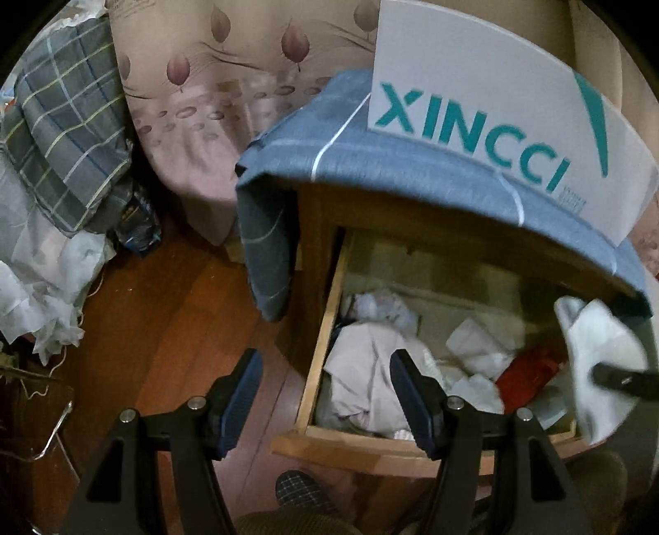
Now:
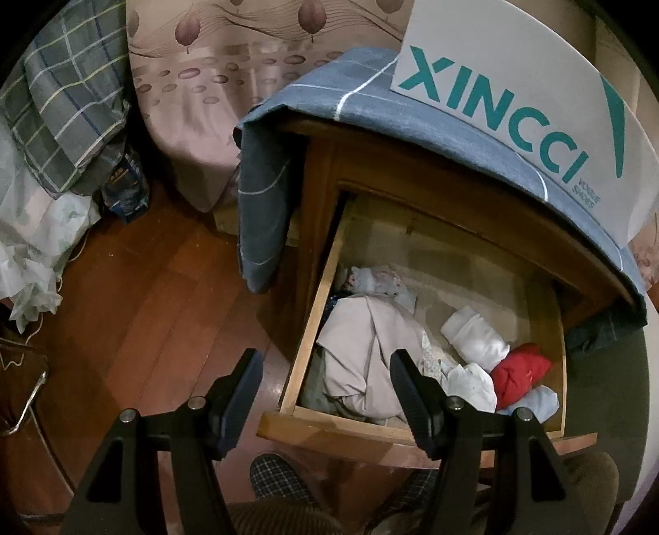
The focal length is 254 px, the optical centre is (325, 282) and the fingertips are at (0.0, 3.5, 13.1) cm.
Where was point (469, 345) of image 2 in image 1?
[474, 357]
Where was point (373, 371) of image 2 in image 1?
[376, 391]
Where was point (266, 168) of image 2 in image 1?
[263, 218]
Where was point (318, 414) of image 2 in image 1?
[329, 432]
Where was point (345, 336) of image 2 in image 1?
[349, 361]
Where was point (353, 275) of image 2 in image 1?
[356, 302]
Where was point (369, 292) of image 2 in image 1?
[371, 318]
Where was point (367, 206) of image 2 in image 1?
[366, 235]
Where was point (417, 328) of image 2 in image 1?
[419, 346]
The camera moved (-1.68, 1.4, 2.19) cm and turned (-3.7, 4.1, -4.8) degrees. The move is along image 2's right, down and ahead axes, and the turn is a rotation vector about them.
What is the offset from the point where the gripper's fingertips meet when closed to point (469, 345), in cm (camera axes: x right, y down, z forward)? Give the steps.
Match in image 1: (474, 357)
Lens distortion: noticeable, but triangulation still works here
Corrected for the turn = (474, 357) rotated by (3.7, -4.1, 4.8) degrees = (443, 348)
Parallax in x = 443 - 469 = -26 px
Pixels from centre = 443 - 325 = 118 px
Depth = (focal length * move right - pixels from centre * move ahead) / parallax = (254 * (-1.68) - 118 * 2.19) / (-26) = (-426.72 - 258.42) / (-26) = -685.14 / (-26) = 26.4 cm
Right of the camera ~ 17.4 cm
Down from the camera ~ 7.6 cm
From the fingertips = (right, down, depth) - fingertips = (17.4, 7.6, 26.4) - (0.0, 3.5, 13.1) = (17.4, 4.1, 13.3) cm
Would closing now pinch that exact spot? no
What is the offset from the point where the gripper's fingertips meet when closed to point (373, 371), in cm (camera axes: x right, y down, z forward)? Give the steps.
Match in image 1: (376, 391)
Lens distortion: small
Corrected for the turn = (376, 391) rotated by (3.7, -4.1, 4.8) degrees = (348, 374)
Parallax in x = 348 - 373 = -25 px
Pixels from centre = 348 - 325 = 23 px
Depth = (focal length * move right - pixels from centre * move ahead) / parallax = (254 * (-1.68) - 23 * 2.19) / (-25) = (-426.72 - 50.37) / (-25) = -477.09 / (-25) = 19.1 cm
Right of the camera ~ 3.8 cm
Down from the camera ~ 7.1 cm
From the fingertips = (right, down, depth) - fingertips = (3.8, 7.1, 19.1) - (0.0, 3.5, 13.1) = (3.8, 3.6, 6.0) cm
Would closing now pinch that exact spot? no
